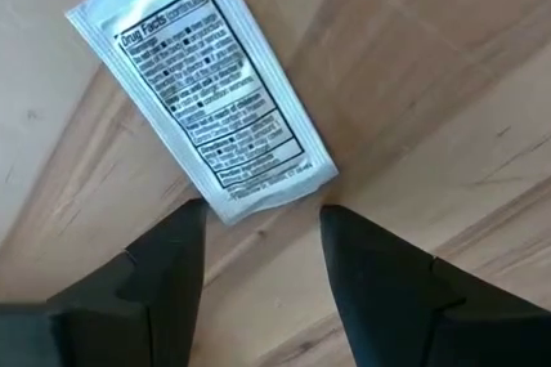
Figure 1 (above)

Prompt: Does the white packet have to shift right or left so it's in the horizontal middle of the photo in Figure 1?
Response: right

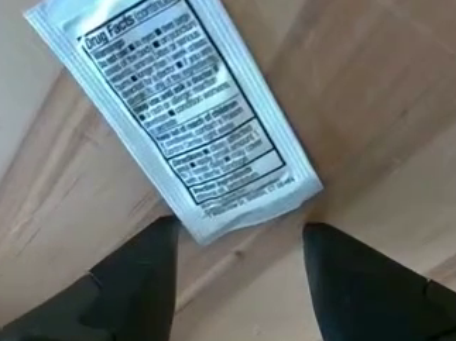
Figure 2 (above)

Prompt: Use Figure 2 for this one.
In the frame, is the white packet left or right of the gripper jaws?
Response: left

